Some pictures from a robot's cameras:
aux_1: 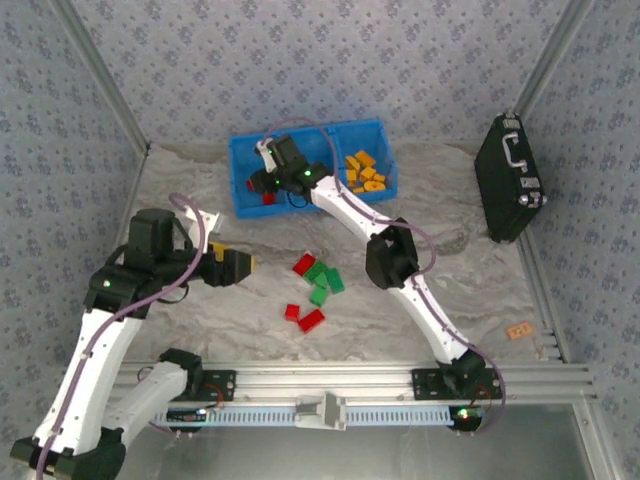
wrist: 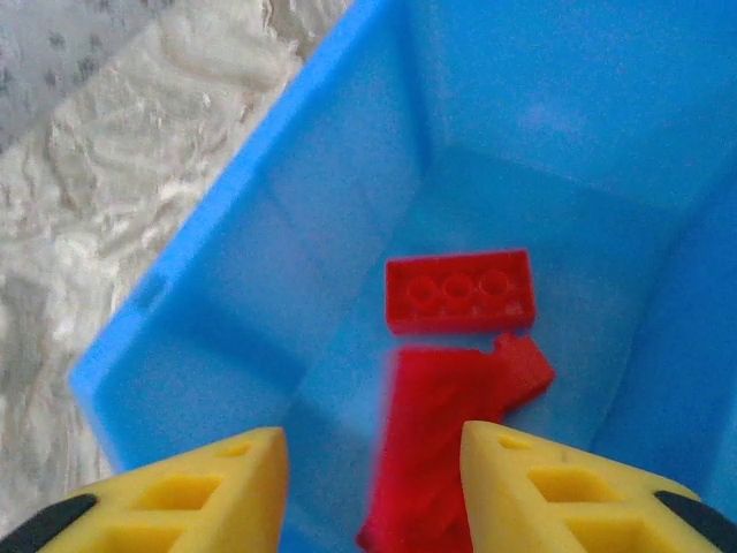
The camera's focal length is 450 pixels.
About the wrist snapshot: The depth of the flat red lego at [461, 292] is 20cm.
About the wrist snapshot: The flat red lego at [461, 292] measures 4cm across.
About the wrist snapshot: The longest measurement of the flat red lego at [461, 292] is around 6cm.
